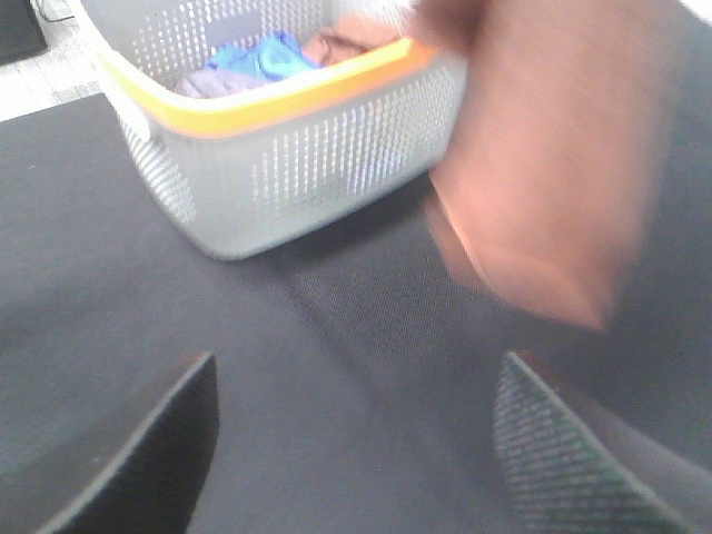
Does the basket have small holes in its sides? Yes, its sides are perforated with small holes.
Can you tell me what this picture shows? A light grey basket with an orange-yellow rim holds some cloths on a dark surface, with a blurry brownish shape in front and two dark gripper fingers at the bottom edge.
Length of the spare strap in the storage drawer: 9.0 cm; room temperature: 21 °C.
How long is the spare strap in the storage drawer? 9.0 cm
Could you tell me how far apart the point at (357, 33) and the blue cloth at (255, 56) really are in cm? 14.2
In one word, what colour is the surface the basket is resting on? Black
